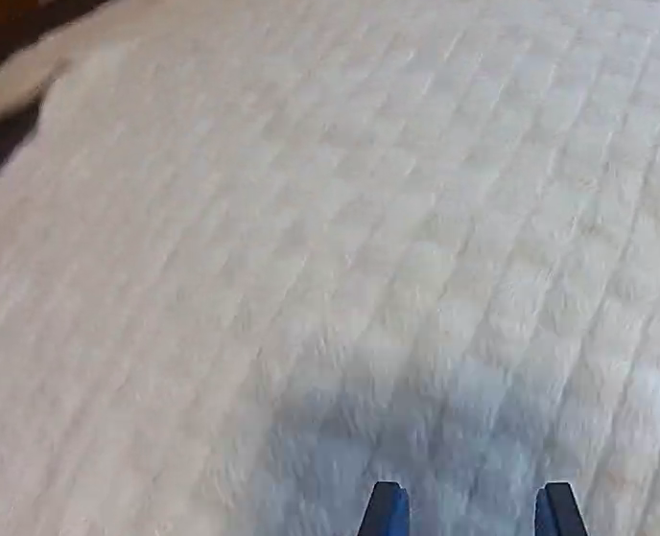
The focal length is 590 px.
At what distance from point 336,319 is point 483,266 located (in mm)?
57

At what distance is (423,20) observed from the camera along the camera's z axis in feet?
1.03

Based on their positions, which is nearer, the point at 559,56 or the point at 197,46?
the point at 559,56

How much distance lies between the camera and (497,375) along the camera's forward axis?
182mm

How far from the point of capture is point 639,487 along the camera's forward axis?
0.477ft

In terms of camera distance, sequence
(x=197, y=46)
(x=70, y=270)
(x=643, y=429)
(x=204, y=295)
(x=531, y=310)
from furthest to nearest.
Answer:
1. (x=197, y=46)
2. (x=70, y=270)
3. (x=204, y=295)
4. (x=531, y=310)
5. (x=643, y=429)

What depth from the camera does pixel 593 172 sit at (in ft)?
0.71

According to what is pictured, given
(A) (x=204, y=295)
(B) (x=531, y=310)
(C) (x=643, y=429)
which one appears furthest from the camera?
(A) (x=204, y=295)

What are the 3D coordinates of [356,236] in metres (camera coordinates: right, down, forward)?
(0.010, -0.013, 0.236)

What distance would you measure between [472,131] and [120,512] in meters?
0.21

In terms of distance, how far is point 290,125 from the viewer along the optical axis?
11.64 inches

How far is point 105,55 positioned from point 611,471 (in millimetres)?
449

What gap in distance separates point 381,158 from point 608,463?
0.16 metres

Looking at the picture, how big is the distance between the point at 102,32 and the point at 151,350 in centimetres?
35.7

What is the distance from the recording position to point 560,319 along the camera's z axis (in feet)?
0.61

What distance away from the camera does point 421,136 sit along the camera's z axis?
25.8cm

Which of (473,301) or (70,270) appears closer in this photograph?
(473,301)

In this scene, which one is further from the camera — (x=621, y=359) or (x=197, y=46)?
(x=197, y=46)

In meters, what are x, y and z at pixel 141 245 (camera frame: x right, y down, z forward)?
(-0.093, -0.012, 0.281)

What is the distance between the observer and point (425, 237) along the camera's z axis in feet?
0.73

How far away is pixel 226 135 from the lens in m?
0.31

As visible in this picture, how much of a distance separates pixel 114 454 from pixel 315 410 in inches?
3.50

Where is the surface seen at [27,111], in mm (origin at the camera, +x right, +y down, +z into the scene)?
(-268, -139, 456)
